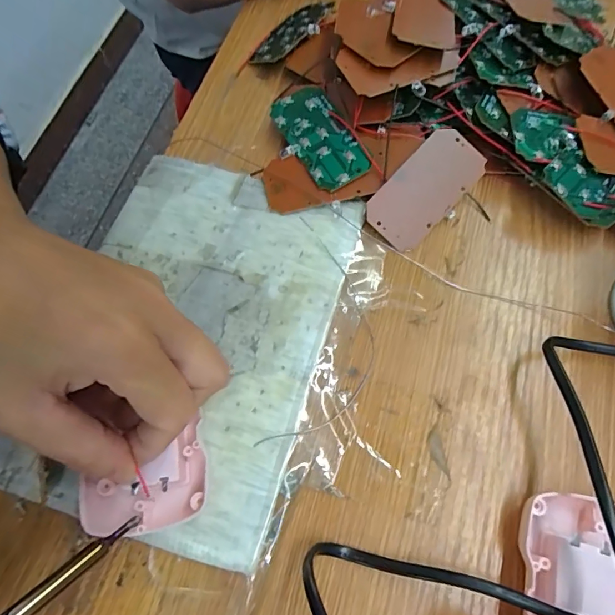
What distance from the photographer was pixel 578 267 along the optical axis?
24.5 centimetres

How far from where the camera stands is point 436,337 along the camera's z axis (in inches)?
9.06

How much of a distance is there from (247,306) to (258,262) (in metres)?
0.027

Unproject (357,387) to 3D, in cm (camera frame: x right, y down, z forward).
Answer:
(2.6, 4.0, 22.1)

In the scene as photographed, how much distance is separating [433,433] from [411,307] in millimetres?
66

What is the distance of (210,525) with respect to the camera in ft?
0.634

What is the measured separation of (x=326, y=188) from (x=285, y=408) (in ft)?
0.425

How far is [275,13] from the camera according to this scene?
0.339 m

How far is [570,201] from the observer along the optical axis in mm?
234

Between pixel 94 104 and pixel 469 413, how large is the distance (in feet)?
4.740

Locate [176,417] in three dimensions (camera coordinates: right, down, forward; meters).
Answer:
(-0.049, 0.041, 0.162)

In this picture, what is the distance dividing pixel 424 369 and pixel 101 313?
15.3 cm

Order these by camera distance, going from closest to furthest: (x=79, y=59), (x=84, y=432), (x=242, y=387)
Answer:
(x=84, y=432), (x=242, y=387), (x=79, y=59)

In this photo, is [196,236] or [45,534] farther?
[196,236]

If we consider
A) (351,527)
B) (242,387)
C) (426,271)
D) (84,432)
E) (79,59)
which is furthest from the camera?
(79,59)

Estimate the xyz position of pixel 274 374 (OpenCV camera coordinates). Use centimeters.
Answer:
(-1.7, 3.4, 21.9)

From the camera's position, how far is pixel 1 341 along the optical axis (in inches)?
5.48

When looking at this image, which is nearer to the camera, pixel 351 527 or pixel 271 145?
pixel 351 527

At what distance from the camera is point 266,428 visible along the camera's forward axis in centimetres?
20.8

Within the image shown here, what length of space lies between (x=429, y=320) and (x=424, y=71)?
0.149m

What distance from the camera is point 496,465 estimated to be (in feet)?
0.673

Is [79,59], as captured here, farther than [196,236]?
Yes

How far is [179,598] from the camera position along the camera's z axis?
0.616ft
